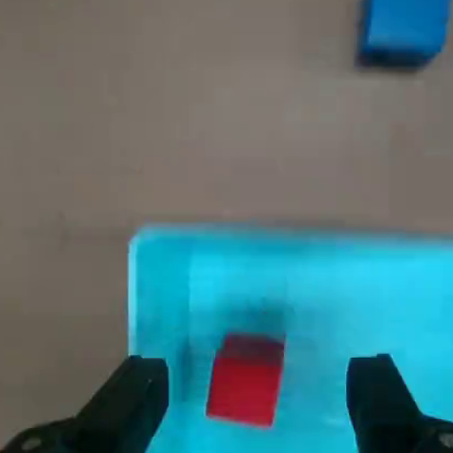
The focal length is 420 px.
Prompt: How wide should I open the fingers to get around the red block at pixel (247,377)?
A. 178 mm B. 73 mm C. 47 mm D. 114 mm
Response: C

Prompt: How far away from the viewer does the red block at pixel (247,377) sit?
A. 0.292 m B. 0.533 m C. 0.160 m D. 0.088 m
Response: A

